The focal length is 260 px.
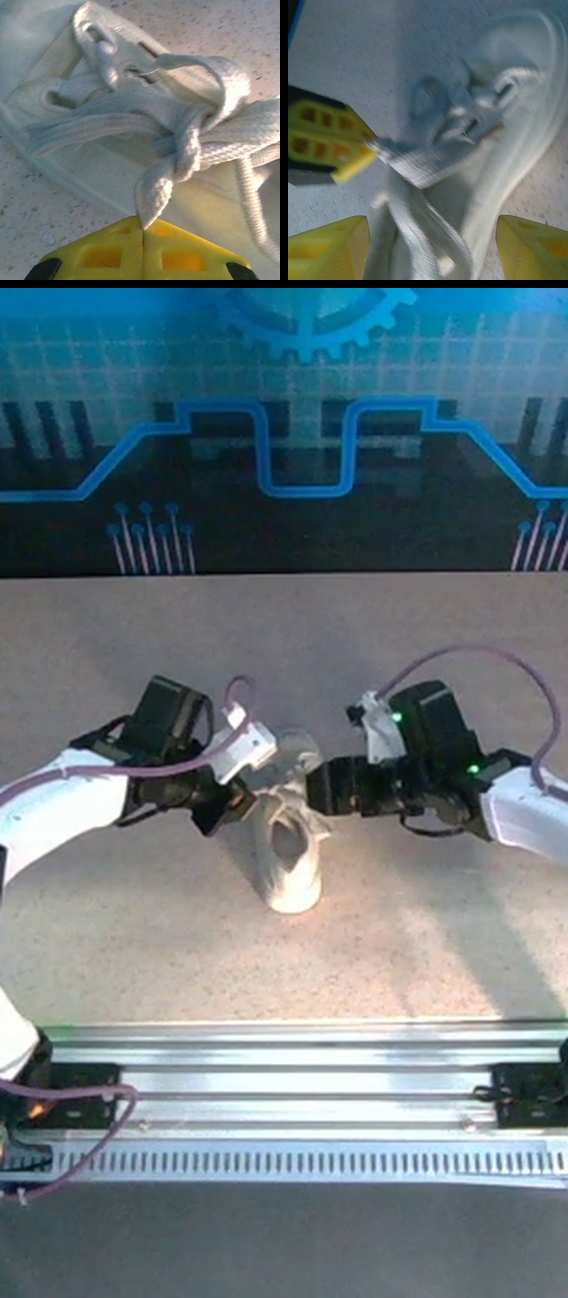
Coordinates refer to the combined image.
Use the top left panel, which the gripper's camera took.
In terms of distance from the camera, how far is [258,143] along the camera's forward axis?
0.086 m

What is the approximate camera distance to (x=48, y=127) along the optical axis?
0.119 m

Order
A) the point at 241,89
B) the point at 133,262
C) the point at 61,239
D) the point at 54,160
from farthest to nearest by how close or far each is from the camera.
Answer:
1. the point at 61,239
2. the point at 54,160
3. the point at 241,89
4. the point at 133,262

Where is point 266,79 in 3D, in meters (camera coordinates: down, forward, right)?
(-0.045, 0.193, 0.095)

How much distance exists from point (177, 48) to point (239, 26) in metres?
0.054

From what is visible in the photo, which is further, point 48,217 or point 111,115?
point 48,217

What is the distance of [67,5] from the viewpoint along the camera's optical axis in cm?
13.3

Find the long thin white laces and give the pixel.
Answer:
(149, 201)

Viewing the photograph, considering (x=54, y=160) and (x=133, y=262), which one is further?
(x=54, y=160)

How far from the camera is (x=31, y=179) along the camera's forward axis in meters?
0.164

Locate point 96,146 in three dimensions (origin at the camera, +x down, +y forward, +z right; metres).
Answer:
(0.003, 0.125, -0.021)

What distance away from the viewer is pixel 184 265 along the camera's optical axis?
0.072 metres

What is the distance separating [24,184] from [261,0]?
0.734 ft

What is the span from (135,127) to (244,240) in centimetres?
5.6

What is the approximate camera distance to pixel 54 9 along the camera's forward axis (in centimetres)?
13.1

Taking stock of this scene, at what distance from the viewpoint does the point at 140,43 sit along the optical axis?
0.422ft

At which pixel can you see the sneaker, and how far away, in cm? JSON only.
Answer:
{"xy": [19, 50], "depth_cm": 12.5}

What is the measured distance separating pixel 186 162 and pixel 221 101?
0.079 ft

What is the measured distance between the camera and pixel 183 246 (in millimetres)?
71
